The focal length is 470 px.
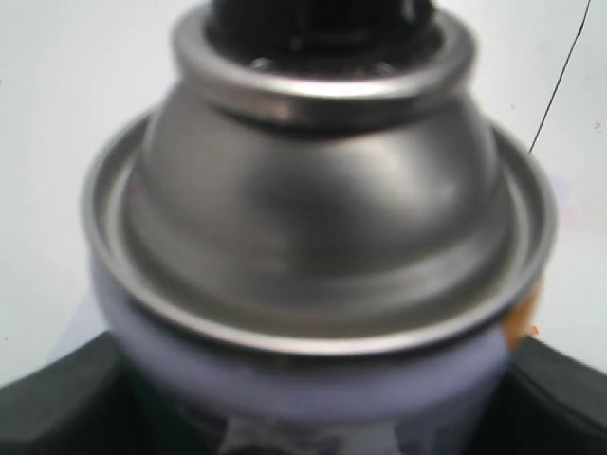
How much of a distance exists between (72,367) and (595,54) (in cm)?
31.6

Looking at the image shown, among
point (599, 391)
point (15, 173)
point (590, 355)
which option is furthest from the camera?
point (15, 173)

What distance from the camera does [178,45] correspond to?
300mm

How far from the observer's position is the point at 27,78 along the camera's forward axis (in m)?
0.295

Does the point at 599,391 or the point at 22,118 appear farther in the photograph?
the point at 22,118

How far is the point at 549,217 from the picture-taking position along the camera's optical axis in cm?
26.1

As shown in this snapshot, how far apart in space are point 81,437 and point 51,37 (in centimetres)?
30.2

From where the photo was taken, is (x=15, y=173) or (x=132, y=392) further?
(x=15, y=173)

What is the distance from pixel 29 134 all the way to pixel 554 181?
1.011ft

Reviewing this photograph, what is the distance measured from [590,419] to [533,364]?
0.57 inches

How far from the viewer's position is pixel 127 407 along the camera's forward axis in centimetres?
7.9

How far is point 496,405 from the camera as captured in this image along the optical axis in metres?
0.082

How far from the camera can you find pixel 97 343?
85mm

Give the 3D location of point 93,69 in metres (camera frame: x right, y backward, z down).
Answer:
(-0.130, -0.294, -0.086)

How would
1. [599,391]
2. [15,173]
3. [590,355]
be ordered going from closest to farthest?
[599,391], [590,355], [15,173]

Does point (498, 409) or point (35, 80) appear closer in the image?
point (498, 409)

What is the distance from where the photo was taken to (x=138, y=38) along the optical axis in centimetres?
29.8

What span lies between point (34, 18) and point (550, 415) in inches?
13.81

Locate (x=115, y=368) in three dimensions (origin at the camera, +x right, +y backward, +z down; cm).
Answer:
(-3.1, -7.8, 2.7)

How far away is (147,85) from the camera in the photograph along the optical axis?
29.0 cm

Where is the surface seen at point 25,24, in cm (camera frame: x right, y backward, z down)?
(-17.9, -30.4, -11.8)

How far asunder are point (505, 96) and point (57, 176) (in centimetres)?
26.9

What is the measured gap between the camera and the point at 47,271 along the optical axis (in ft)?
0.867
